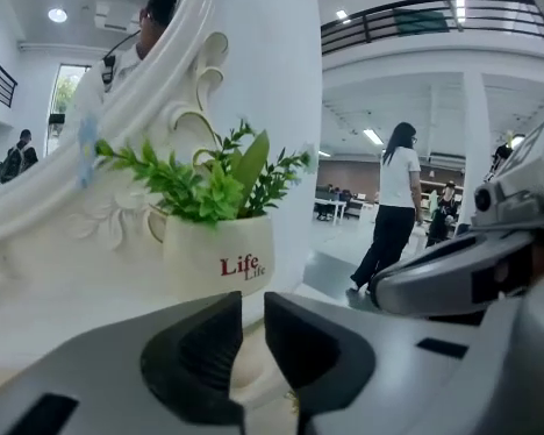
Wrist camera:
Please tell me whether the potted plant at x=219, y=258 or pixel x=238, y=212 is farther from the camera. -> I'd go with pixel x=238, y=212.
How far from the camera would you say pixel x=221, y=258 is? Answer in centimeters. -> That's 14.2 cm.
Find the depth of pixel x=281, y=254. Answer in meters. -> Looks like 0.465 m.
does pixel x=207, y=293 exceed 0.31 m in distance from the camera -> no
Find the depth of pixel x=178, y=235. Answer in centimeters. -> Pixel x=178, y=235 sits about 13.2 cm away.
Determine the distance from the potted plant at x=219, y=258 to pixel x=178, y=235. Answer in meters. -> They're about 0.039 m apart.
